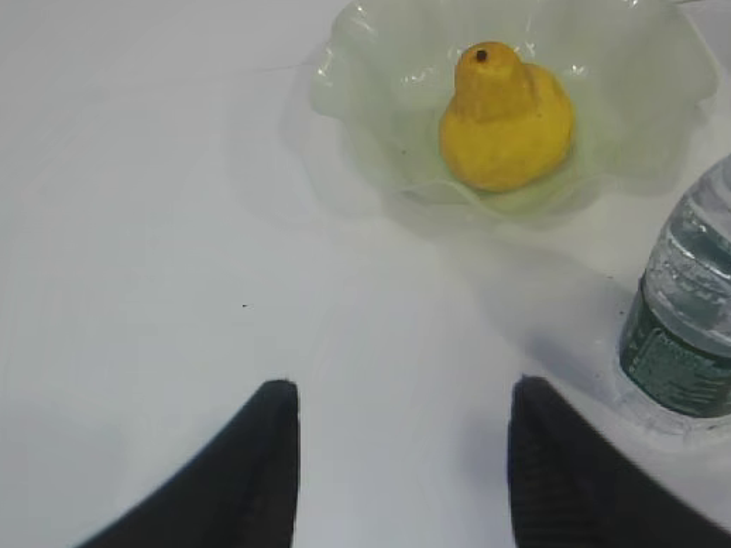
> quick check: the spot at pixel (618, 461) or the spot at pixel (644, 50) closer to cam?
the spot at pixel (618, 461)
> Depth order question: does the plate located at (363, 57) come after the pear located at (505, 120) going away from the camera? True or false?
true
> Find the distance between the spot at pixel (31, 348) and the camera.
0.379m
